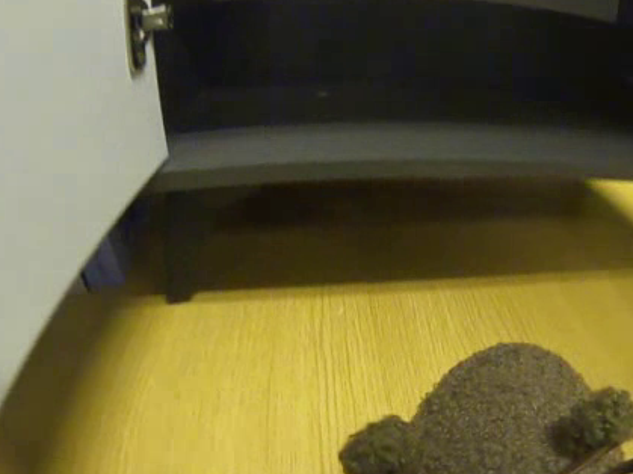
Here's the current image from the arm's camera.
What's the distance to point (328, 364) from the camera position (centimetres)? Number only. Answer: 30.6
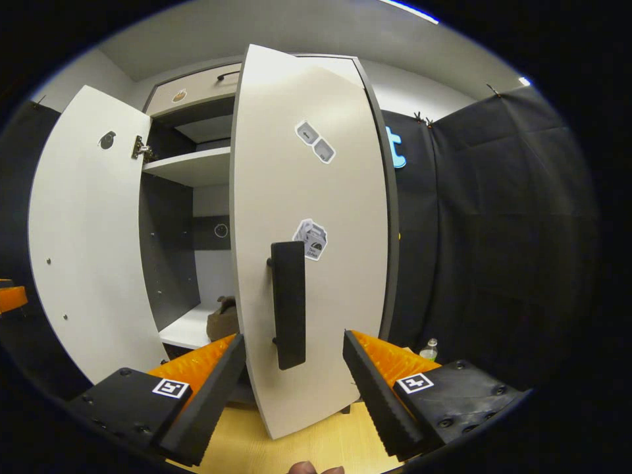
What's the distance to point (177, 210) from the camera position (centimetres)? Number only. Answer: 50.1
